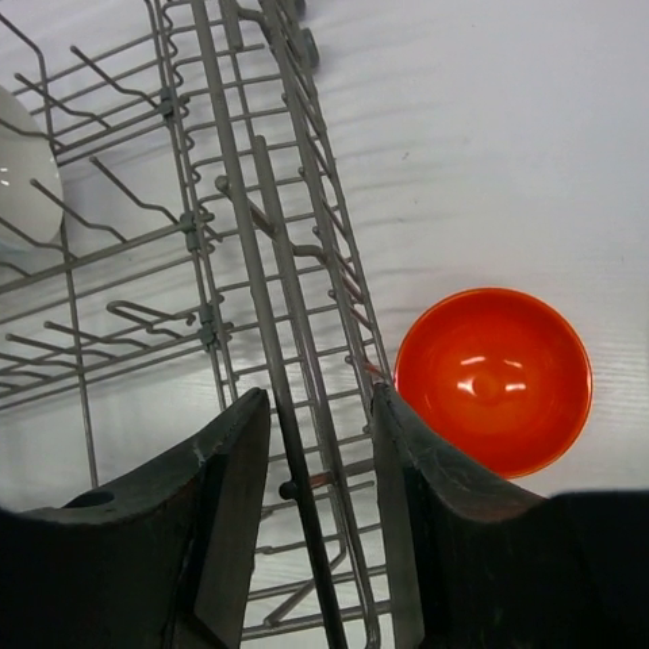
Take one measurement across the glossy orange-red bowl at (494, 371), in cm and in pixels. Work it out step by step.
Actual span ≈ 11.3 cm
Edge pixels: (419, 318), (580, 430)
Apparent span = √((580 - 419)² + (430 - 318)²) = 196 px
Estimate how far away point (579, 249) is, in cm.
36.3
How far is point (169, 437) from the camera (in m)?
0.395
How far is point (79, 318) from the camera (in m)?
0.426
